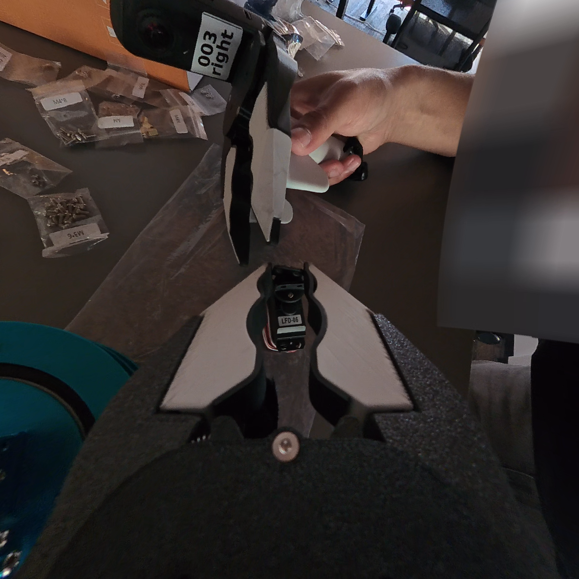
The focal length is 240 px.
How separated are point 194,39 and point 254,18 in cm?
5.0

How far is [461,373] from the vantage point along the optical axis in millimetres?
211

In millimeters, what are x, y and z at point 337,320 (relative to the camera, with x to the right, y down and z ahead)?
(18, 12, 92)

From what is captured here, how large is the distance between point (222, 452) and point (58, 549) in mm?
29

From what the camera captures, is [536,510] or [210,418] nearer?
[210,418]

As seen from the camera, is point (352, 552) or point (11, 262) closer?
point (352, 552)

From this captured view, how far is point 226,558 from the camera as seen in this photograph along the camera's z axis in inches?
1.50

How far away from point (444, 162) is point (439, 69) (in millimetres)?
131

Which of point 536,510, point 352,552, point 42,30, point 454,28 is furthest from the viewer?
point 454,28

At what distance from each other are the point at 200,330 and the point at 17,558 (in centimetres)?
7.5

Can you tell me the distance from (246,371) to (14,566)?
0.079 meters

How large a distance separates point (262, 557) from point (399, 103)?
0.937 ft

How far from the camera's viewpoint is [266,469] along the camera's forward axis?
0.048m

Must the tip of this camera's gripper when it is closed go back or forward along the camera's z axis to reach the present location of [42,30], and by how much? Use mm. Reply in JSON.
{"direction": "forward", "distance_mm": 88}

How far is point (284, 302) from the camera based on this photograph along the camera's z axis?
0.504 ft

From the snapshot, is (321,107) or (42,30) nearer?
(321,107)

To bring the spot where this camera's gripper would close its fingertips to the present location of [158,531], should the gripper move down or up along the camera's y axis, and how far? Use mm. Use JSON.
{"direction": "down", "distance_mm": 55}

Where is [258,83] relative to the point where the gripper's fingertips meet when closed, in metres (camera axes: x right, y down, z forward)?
(-0.021, -0.125, 0.012)

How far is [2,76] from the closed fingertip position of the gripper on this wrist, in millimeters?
317

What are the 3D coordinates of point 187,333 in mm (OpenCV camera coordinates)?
(-36, 15, 86)

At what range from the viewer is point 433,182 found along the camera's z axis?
0.302 meters

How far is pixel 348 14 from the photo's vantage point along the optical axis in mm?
2858

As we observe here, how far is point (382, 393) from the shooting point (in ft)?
0.217

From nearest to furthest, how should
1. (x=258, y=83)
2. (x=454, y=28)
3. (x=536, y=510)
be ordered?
(x=258, y=83) → (x=536, y=510) → (x=454, y=28)

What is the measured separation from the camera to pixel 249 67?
0.553 ft

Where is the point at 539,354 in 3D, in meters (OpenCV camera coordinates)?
(0.329, 0.086, 0.319)

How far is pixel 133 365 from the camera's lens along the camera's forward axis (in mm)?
120
